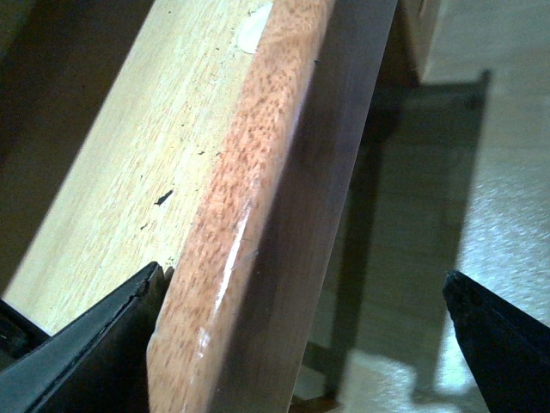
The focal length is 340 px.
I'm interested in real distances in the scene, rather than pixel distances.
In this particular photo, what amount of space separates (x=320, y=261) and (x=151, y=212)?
0.215 ft

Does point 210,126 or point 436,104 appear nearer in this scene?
point 210,126

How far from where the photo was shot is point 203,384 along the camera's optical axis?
0.219 feet

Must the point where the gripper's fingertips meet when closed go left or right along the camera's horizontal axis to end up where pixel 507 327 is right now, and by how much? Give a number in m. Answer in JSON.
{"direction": "right", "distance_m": 0.044}

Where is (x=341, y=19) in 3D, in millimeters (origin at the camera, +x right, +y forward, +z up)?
(18, 91, 51)

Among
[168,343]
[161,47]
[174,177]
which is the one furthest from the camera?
[161,47]

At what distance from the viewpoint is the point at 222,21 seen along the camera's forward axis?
0.497 ft

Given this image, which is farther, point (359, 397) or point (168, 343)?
point (359, 397)

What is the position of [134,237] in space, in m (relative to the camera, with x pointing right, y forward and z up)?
(-0.051, 0.126, -0.009)

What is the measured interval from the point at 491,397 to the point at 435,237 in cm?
69.6

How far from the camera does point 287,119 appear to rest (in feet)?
0.25

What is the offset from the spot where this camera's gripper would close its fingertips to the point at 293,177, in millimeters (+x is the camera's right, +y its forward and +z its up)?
(-5, -22, 29)

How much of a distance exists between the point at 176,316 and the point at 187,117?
3.49 inches

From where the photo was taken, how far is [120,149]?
15.5cm

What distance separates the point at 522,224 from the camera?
654mm

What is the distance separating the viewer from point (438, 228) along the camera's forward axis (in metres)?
0.72

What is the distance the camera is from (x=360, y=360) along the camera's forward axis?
70.8 centimetres

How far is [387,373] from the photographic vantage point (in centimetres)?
67.9

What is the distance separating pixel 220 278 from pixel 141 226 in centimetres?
6.7

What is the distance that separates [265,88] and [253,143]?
0.01 m

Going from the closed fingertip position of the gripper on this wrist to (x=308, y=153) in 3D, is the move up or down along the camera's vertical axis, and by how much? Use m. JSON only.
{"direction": "up", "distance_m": 0.036}

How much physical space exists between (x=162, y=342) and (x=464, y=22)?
3.450ft

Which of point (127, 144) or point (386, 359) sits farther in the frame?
point (386, 359)

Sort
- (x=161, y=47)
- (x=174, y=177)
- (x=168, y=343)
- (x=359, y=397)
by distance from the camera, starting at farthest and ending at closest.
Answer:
1. (x=359, y=397)
2. (x=161, y=47)
3. (x=174, y=177)
4. (x=168, y=343)

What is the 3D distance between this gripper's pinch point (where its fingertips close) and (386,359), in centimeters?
68.4

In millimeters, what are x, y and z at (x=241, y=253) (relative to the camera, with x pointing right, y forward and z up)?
(-7, 71, -9)

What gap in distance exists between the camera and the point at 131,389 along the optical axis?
0.07 meters
